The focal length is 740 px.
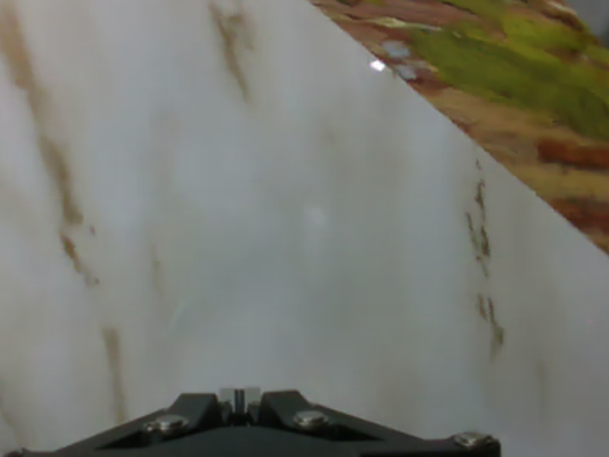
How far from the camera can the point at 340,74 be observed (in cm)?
31.9

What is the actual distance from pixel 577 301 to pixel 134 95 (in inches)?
8.25

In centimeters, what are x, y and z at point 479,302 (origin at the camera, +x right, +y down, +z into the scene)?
(7.4, 3.2, 32.4)

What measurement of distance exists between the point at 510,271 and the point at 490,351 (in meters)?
0.035

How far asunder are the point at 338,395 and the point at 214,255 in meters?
0.081

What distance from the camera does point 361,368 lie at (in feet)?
1.064

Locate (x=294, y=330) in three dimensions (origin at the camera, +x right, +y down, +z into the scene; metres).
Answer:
(-0.004, 0.044, 0.323)

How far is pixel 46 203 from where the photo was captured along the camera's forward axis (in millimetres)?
319

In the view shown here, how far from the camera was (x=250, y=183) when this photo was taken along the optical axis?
0.320m

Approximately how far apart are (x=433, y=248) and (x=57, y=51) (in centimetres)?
18.5

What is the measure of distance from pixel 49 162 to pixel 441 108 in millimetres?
173

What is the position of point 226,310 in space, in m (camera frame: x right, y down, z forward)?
(-0.034, 0.036, 0.322)

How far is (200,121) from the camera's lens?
1.045 ft

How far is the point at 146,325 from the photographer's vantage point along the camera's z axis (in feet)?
1.057

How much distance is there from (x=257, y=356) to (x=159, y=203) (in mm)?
80

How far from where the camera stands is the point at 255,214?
321mm

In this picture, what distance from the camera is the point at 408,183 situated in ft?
1.054

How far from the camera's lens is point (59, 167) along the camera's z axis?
1.045 feet
